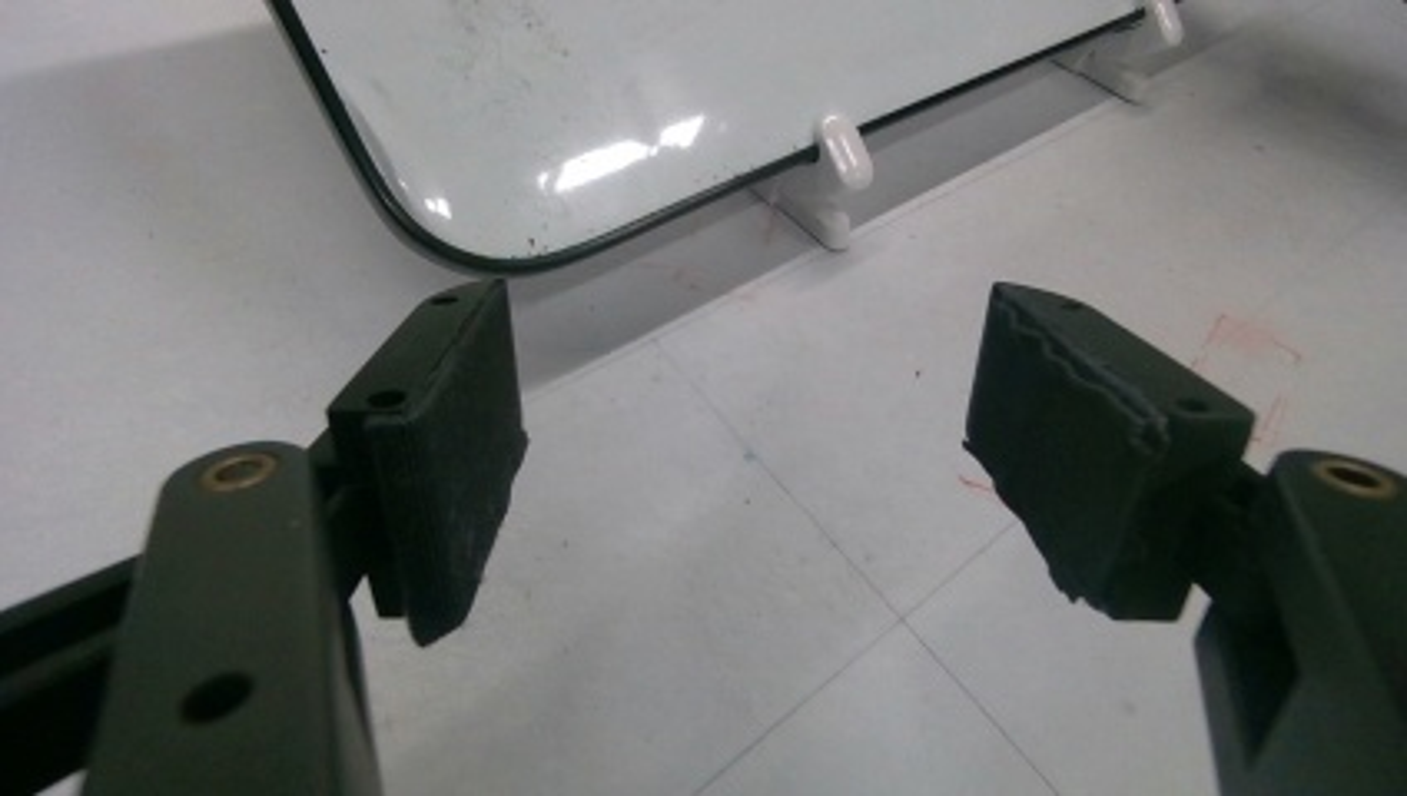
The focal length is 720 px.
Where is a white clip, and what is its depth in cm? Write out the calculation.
Location: (808, 190)
Edge pixels: (803, 226), (864, 143)
Apparent span = sqrt((864 - 803)**2 + (226 - 143)**2) = 103 px
Real span ~ 3.2 cm
Depth = focal length * real span / apparent span = 720 * 3.2 / 103 = 22.4 cm
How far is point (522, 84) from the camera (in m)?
0.164
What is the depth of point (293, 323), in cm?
18.8
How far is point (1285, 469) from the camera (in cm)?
7.2
